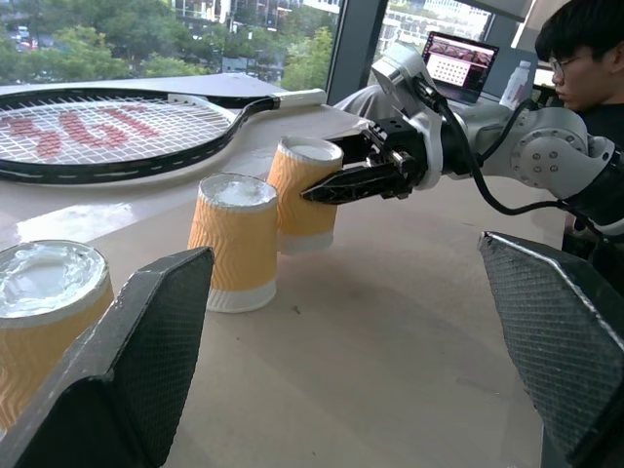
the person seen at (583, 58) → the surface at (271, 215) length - 931 millimetres
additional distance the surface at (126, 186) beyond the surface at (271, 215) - 132 millimetres
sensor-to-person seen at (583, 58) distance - 841 millimetres
